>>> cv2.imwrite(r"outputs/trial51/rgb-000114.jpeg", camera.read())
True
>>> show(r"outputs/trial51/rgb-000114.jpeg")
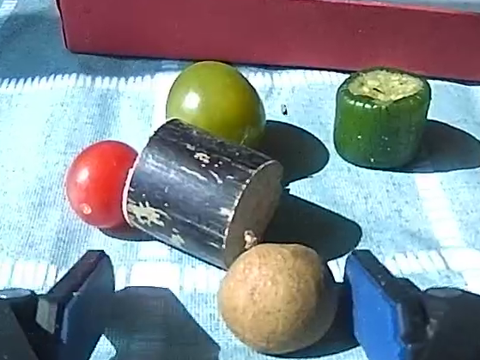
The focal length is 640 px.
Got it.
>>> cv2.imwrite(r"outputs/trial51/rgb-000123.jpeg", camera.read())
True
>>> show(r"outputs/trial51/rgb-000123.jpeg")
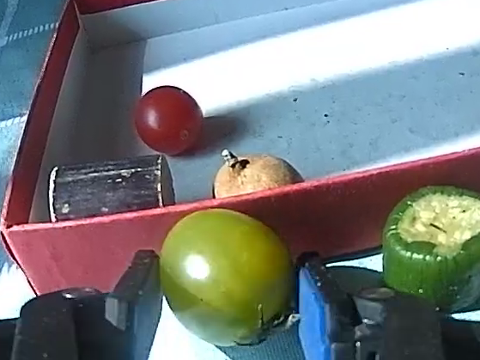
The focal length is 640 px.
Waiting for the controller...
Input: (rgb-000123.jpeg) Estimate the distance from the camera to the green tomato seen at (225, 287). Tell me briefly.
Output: Looks like 5.4 inches.
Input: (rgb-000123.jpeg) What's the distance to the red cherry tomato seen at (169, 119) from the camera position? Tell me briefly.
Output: I'd estimate 9.2 inches.
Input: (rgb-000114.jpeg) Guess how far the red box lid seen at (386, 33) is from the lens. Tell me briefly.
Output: Close to 9.8 inches.
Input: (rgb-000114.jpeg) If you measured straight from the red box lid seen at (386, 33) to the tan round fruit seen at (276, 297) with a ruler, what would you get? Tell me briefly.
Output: About 5.5 inches, straight-line.
